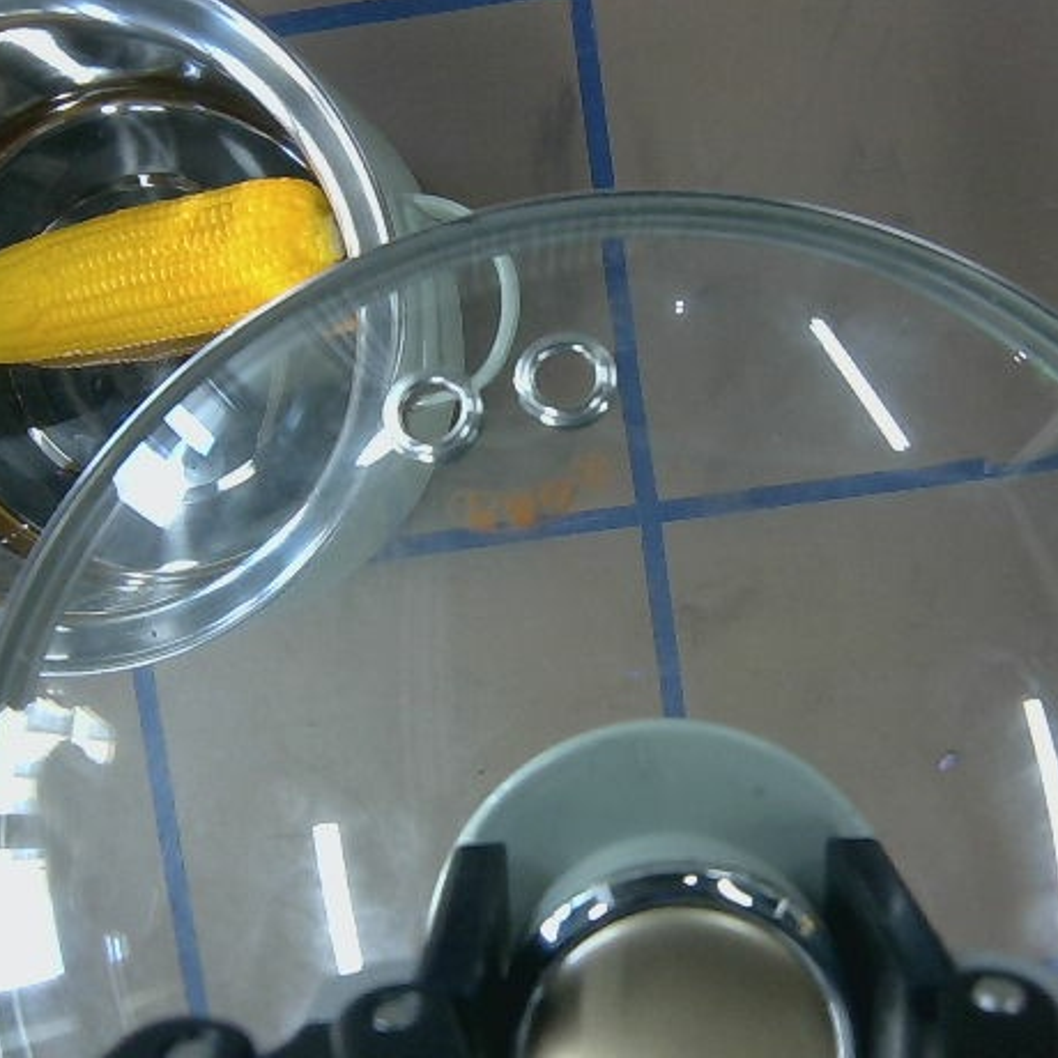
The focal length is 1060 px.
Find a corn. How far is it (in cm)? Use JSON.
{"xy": [136, 281], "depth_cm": 38.1}
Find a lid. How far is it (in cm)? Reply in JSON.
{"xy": [776, 477], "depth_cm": 44.3}
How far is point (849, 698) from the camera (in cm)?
45.9
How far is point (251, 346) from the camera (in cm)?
19.4
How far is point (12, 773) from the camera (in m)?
0.196
